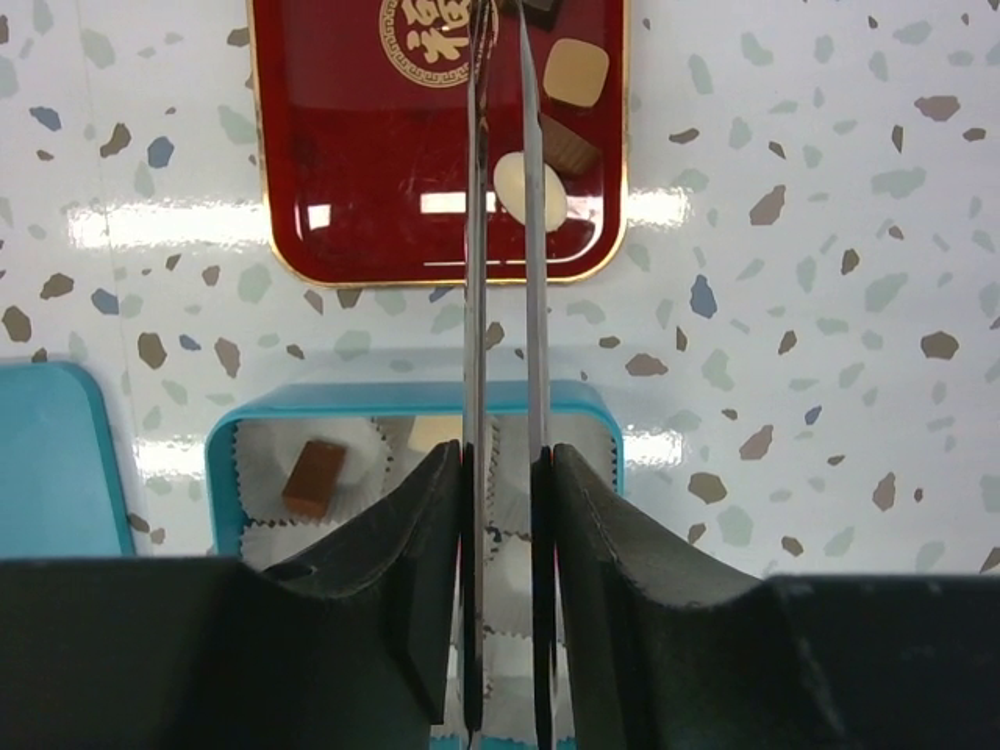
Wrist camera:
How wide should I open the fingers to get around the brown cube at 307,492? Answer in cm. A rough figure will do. About 2 centimeters across.
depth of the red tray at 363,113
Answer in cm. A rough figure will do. Approximately 29 centimeters.
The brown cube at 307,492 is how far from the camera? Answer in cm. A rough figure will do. Around 29 centimeters.
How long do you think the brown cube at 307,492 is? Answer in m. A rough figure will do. It's about 0.04 meters long.
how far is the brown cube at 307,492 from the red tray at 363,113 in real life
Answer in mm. ~183 millimeters
